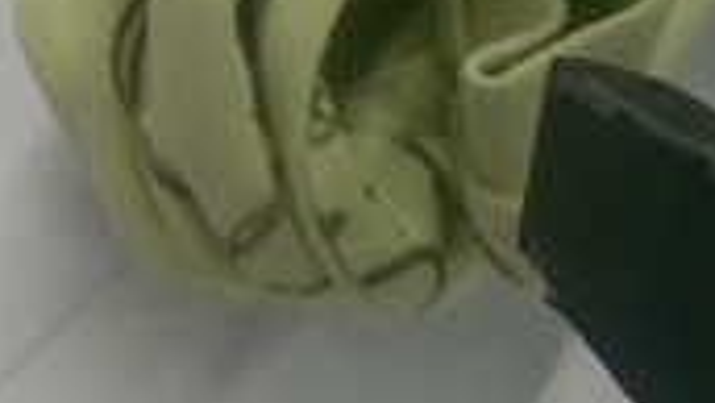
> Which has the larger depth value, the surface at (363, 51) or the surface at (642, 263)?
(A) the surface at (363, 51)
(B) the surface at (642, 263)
A
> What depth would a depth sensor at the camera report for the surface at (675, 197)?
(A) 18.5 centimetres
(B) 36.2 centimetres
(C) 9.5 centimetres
C
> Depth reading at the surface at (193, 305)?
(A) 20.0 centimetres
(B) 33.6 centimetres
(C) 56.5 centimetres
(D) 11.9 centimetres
A
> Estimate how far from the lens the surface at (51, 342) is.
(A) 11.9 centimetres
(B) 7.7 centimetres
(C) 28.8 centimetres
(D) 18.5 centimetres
D
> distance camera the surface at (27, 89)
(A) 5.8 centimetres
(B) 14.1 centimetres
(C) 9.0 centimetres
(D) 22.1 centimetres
D
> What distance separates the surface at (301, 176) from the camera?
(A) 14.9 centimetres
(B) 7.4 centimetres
A
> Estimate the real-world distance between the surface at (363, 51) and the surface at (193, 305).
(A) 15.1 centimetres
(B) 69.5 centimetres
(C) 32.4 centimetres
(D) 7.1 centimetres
D
